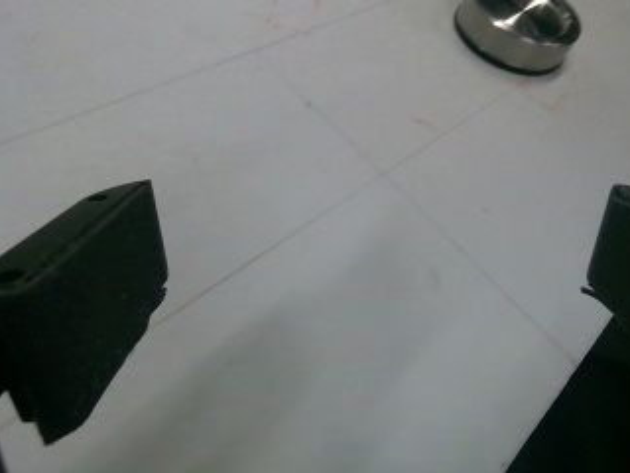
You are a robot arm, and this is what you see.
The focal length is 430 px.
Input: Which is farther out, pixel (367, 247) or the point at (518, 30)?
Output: the point at (518, 30)
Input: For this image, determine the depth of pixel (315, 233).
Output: roughly 16.4 centimeters
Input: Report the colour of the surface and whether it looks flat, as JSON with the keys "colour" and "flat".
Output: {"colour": "white", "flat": true}
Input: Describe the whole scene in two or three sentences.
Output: A round, shiny metal object with a dark base sits near the top right of a pale surface marked with thin lines and faint reddish smudges. Two dark gripper fingers reach in from the left and right sides, and a soft shadow falls across the lower part of the surface.
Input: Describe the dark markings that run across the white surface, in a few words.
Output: Thin, straight, crossing grey lines
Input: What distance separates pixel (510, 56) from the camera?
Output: roughly 23.3 centimeters
